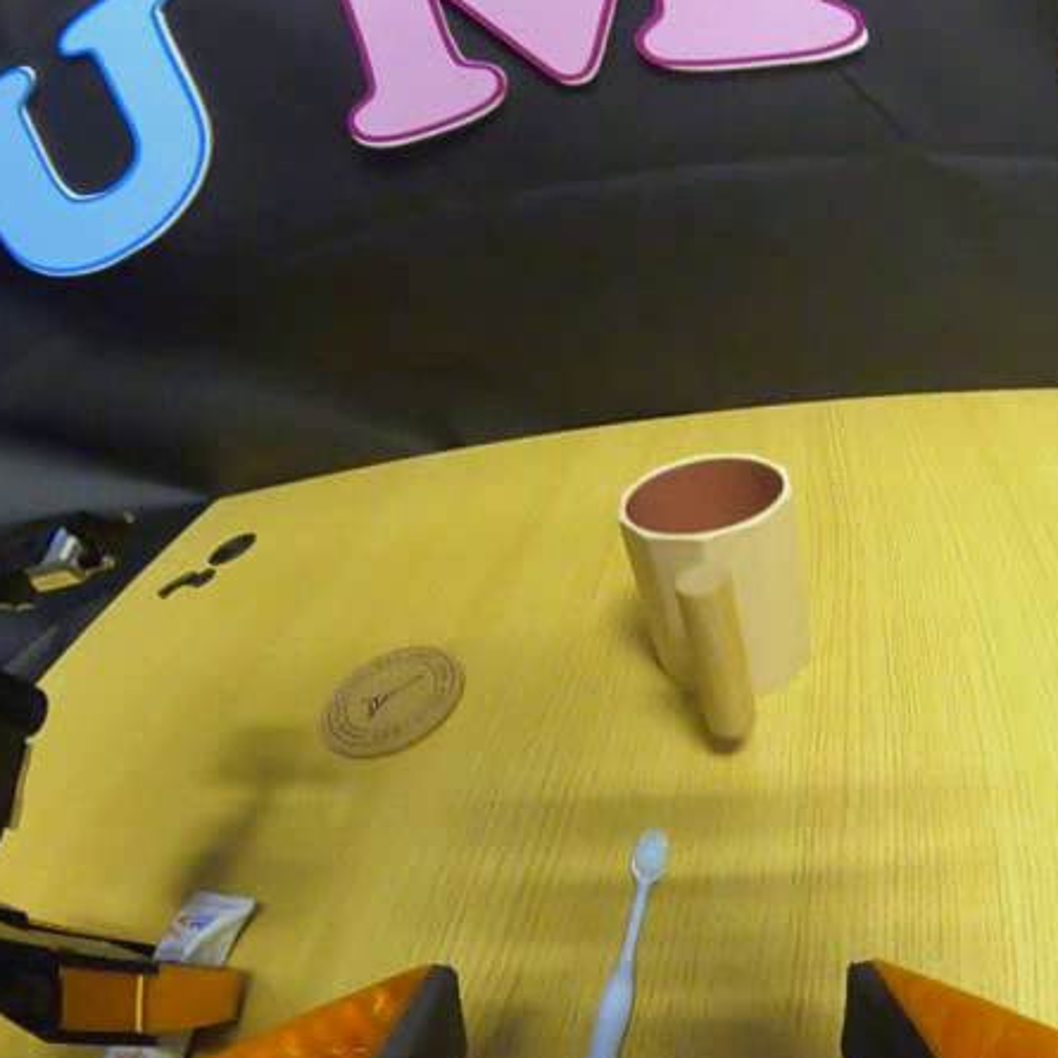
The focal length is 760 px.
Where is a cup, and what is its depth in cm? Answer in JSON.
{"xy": [685, 502], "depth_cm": 35.9}
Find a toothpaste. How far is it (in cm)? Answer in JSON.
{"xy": [229, 911], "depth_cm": 30.1}
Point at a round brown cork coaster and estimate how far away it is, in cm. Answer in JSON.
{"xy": [400, 693], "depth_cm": 42.2}
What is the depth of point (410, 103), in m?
0.38
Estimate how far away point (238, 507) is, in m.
0.75
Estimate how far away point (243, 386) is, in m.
0.62
